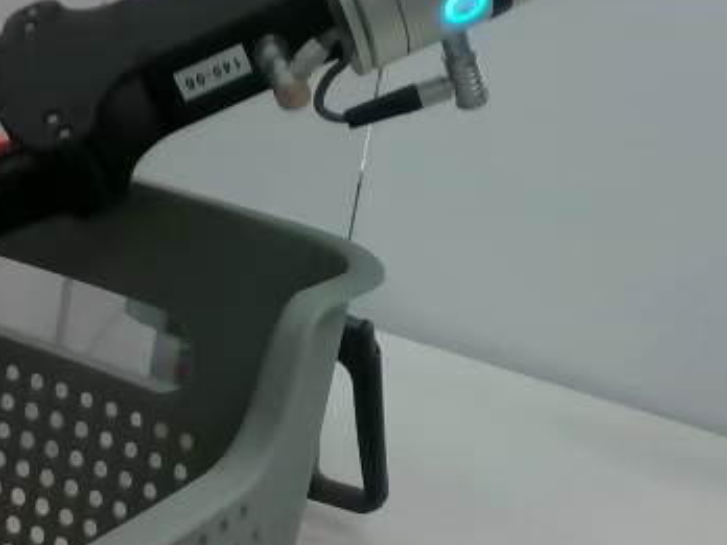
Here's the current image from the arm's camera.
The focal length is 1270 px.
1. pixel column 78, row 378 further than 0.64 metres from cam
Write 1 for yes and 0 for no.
0
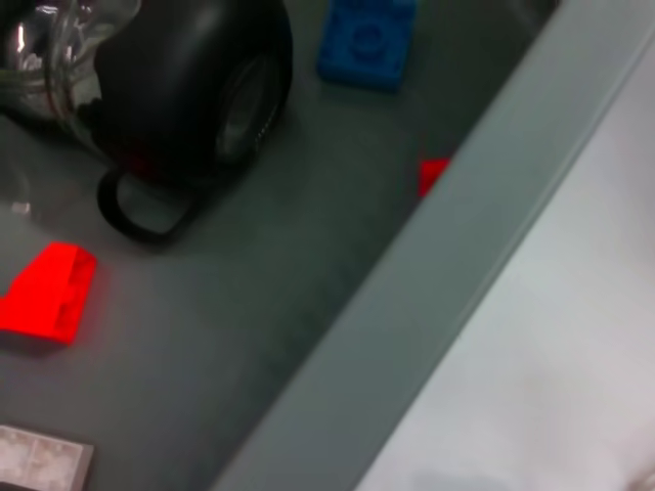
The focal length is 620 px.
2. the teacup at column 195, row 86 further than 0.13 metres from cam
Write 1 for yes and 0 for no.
1
